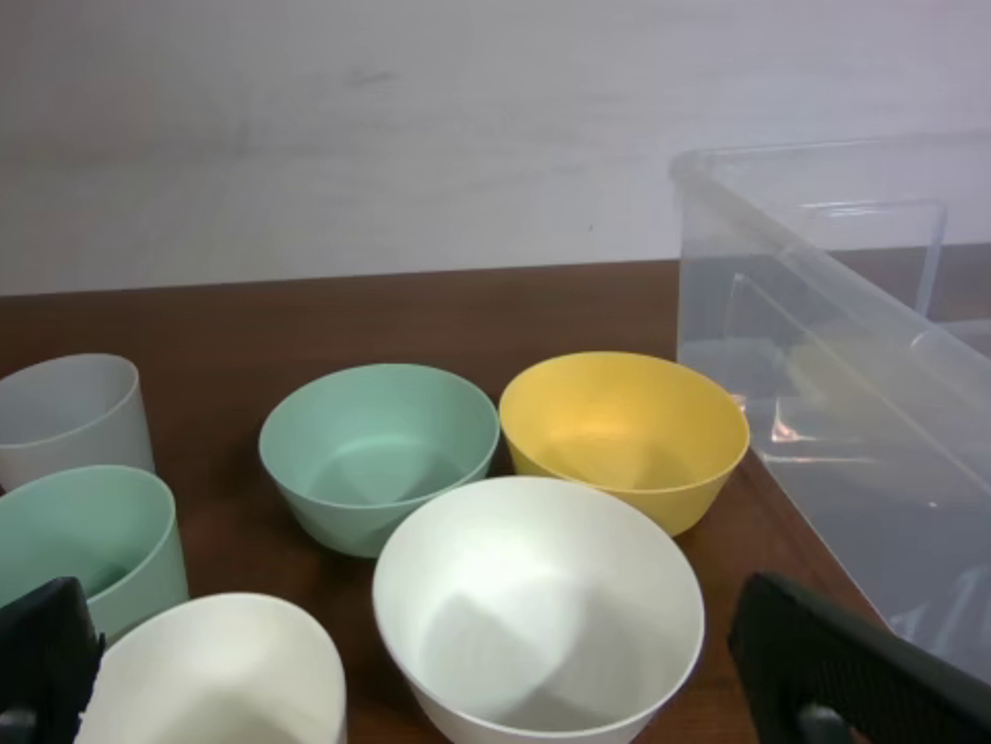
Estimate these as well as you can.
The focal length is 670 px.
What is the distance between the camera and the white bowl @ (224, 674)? 23.9cm
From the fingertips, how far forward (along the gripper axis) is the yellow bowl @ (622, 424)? 26.6cm
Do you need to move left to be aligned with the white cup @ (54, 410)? Yes
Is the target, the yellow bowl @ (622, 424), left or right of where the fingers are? Right
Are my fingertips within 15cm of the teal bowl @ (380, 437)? No
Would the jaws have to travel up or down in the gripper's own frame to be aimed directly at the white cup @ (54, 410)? Down
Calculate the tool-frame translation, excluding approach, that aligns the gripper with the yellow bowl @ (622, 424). Right 11.6cm / down 12.6cm
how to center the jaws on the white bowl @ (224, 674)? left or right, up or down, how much Left 7.0cm / down 12.9cm
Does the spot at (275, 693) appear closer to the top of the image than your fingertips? No
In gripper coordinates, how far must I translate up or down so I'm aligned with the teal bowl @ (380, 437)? Down 13.4cm
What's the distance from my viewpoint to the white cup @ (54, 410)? 33.6cm
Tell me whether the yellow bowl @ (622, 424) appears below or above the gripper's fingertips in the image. Above
